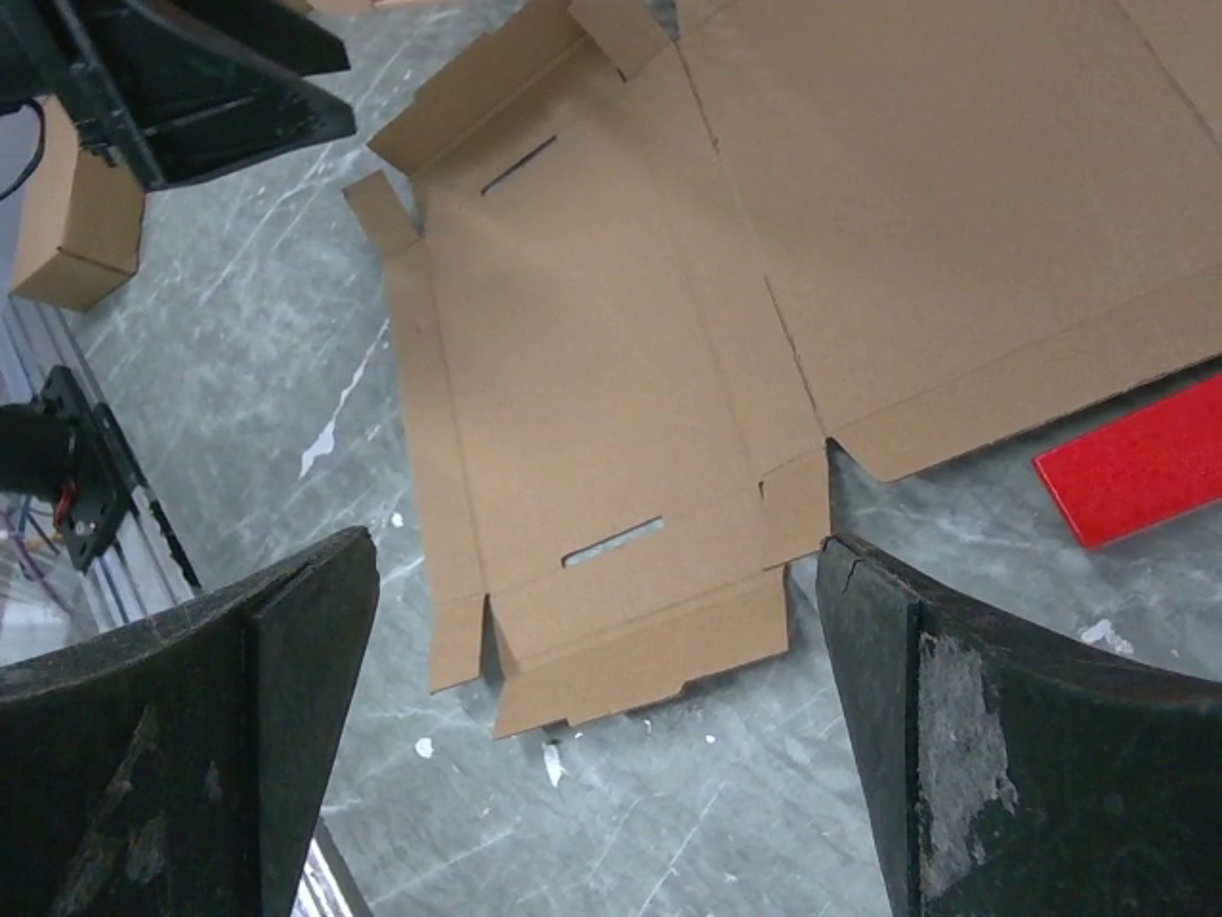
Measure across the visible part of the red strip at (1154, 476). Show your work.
Physical size ≈ 2.9 cm
Edge pixels: (1126, 415), (1173, 518)
Size in the image = √((1173 − 1126)² + (518 − 415)²) = 113 px
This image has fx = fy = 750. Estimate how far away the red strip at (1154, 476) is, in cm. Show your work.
Depth = focal length × physical size ÷ size in the image = 750 × 2.9 ÷ 113 = 19.2 cm
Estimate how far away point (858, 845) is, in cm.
22.7
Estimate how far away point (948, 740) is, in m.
0.089
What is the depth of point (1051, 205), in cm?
23.1
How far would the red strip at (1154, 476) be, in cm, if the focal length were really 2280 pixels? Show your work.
Depth = focal length × physical size ÷ size in the image = 2280 × 2.9 ÷ 113 = 58.5 cm
